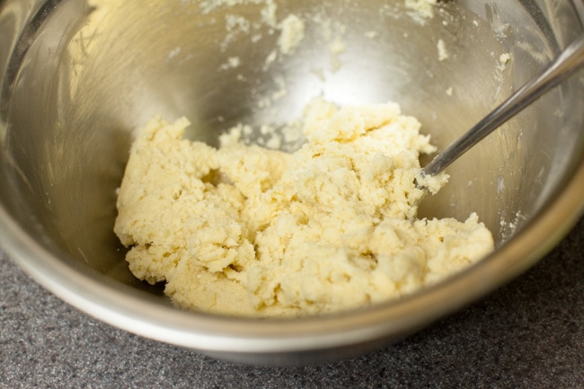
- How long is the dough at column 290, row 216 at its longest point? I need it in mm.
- Approx. 155 mm.
